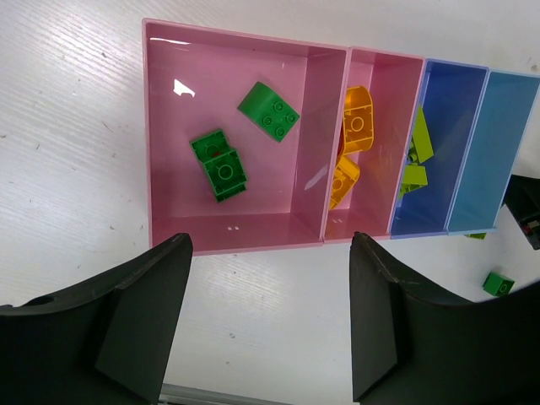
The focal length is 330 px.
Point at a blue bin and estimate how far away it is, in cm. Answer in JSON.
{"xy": [452, 89], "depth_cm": 33.5}
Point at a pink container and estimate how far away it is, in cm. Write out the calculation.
Location: (201, 71)
Edges: (147, 133), (334, 160)
Span in pixels = sqrt((334 - 147)**2 + (160 - 133)**2) = 189 px
Physical span ~ 16.4 cm
Distance from the camera = focal length * physical span / span in pixels = 330 * 16.4 / 189 = 28.6 cm
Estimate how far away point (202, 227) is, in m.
0.306
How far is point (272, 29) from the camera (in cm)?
29.6
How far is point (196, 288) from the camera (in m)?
0.359
